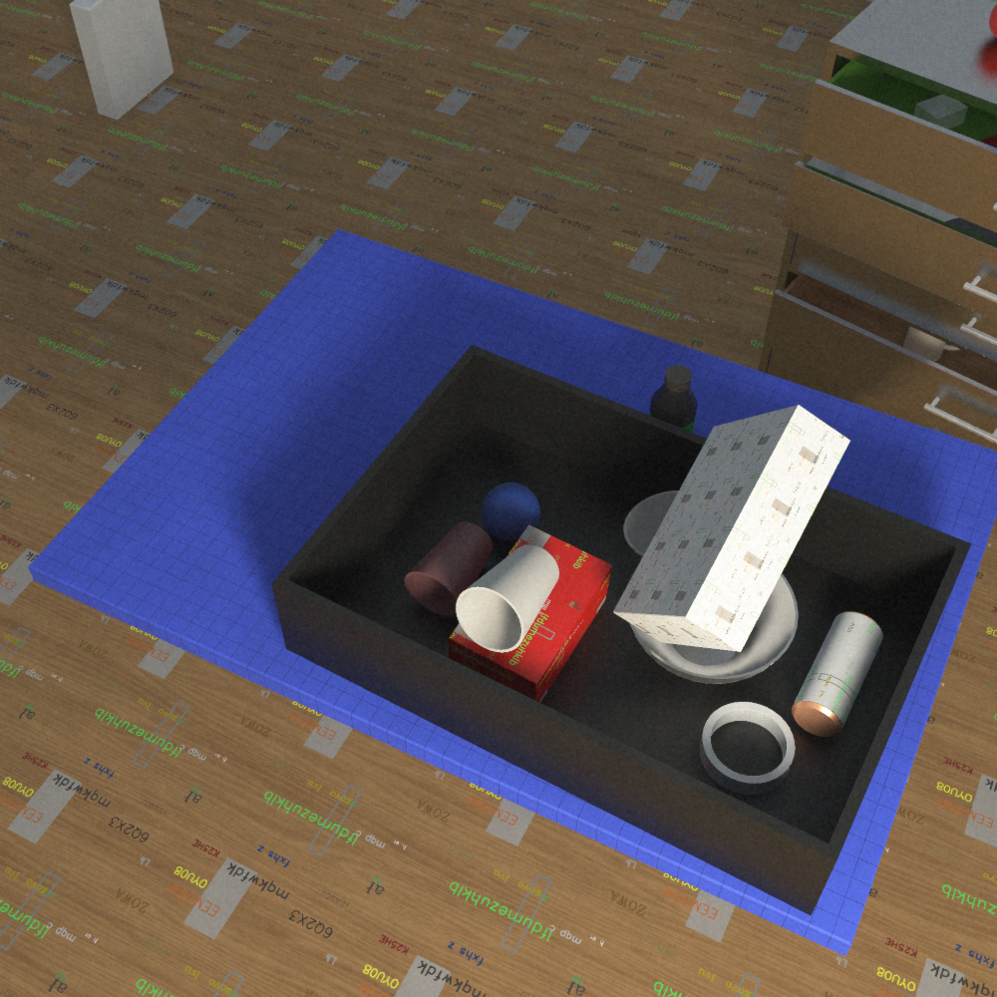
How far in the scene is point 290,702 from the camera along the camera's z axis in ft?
7.31

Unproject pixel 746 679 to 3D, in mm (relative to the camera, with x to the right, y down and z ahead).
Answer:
(262, 192, 1389)

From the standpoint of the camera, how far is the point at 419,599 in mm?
1442

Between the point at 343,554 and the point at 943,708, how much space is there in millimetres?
1256

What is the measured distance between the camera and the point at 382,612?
4.732ft

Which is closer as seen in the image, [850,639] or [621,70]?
[850,639]

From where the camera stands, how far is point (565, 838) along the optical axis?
2.07 m

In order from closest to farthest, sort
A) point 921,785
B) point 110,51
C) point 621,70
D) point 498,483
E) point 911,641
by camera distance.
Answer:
point 911,641, point 498,483, point 921,785, point 110,51, point 621,70

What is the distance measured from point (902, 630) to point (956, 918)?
31.02 inches

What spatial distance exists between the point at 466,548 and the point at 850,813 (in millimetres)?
488

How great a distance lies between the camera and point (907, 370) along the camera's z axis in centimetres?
236.4

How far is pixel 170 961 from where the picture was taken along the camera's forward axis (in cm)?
194.3

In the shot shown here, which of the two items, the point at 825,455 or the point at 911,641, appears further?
the point at 911,641

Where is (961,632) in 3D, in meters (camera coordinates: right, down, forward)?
(0.820, 0.237, 2.321)

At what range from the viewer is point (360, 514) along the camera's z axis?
1423 millimetres

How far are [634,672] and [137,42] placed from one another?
2516 mm

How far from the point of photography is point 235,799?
2112 mm
